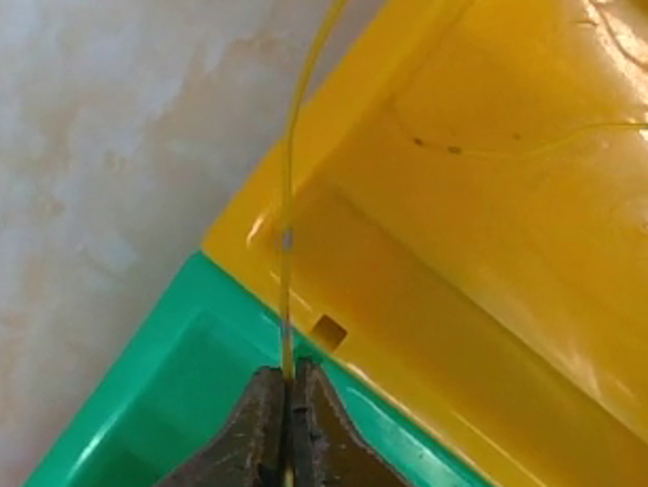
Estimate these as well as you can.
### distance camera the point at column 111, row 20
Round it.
About 26cm

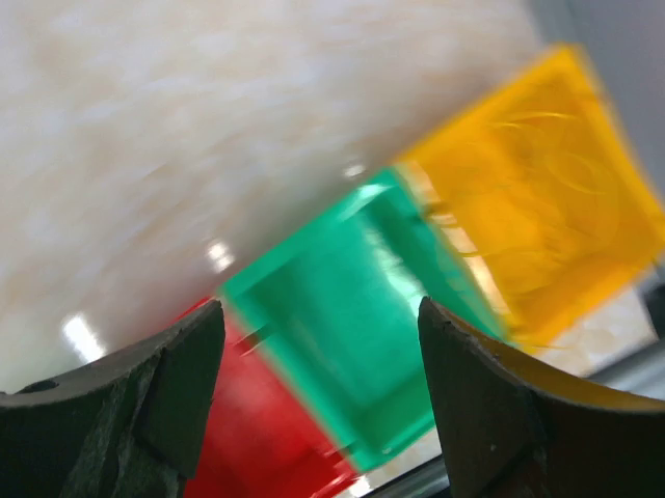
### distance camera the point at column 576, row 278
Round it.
About 30cm

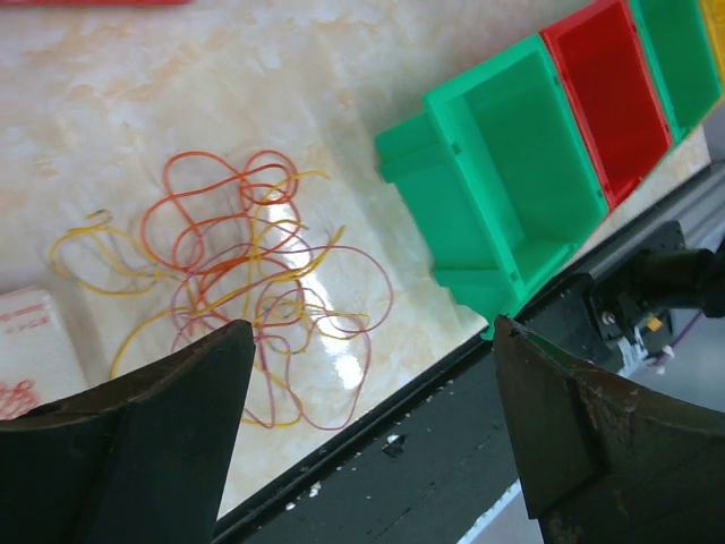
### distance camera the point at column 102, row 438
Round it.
About 7cm

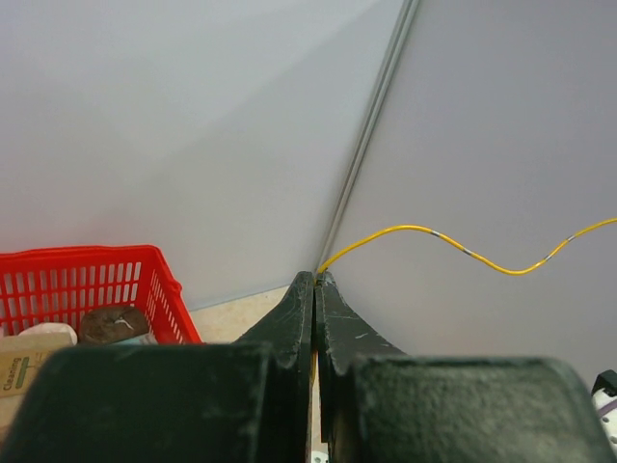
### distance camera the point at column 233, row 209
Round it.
About 91cm

